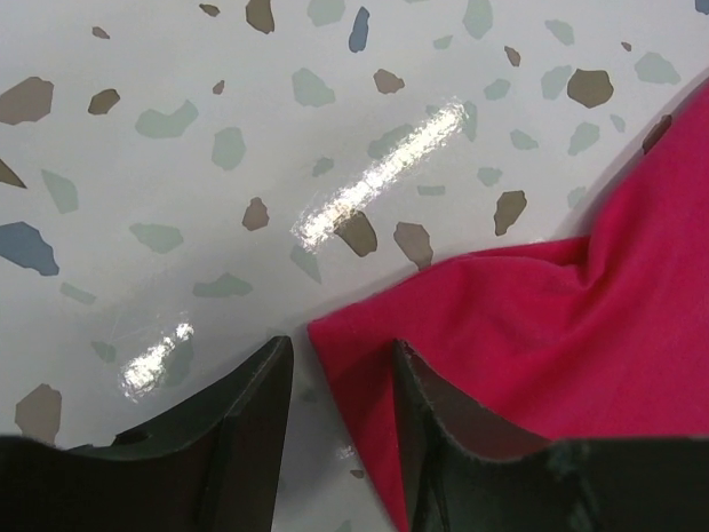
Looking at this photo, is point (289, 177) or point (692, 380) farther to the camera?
point (692, 380)

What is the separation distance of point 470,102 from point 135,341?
0.471ft

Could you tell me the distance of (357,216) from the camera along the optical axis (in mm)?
157

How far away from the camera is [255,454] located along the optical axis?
0.094 m

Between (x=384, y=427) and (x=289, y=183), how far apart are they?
3.59 inches

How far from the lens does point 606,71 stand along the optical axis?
0.582ft

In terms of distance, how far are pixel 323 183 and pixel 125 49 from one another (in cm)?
7.4

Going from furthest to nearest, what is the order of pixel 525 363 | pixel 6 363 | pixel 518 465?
1. pixel 525 363
2. pixel 6 363
3. pixel 518 465

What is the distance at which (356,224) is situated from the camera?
0.157 metres

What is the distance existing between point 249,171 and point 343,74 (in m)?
0.047

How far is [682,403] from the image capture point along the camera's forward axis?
0.579ft

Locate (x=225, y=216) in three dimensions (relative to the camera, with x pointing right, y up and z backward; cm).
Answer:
(-4.3, 1.6, -14.9)

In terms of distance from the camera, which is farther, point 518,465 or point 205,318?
point 205,318

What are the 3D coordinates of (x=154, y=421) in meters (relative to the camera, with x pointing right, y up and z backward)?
(-0.036, -0.028, -0.081)

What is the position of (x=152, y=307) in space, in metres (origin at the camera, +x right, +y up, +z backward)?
(-0.065, -0.013, -0.144)

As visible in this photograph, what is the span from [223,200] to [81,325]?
0.193ft

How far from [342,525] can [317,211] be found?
0.112 m

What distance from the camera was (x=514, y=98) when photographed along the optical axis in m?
0.169

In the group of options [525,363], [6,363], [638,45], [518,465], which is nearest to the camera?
[518,465]

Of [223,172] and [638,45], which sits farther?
[638,45]

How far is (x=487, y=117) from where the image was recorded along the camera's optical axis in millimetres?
167

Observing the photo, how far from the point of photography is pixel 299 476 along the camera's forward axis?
15.4 cm

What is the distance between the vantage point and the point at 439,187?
0.163 m
